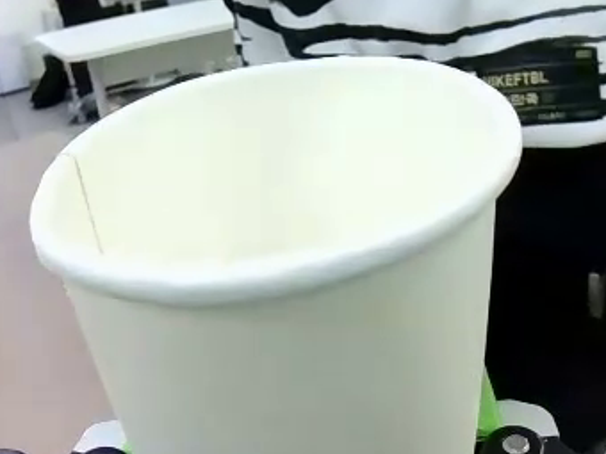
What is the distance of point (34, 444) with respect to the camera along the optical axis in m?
0.28

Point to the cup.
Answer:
(284, 291)

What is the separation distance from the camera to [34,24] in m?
5.64

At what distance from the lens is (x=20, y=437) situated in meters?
0.29

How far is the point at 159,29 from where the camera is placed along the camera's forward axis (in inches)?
60.17

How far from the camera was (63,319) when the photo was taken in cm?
38.4

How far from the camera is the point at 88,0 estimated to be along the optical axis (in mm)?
3804

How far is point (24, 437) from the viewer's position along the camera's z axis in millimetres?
290

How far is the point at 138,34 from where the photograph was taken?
148.7cm
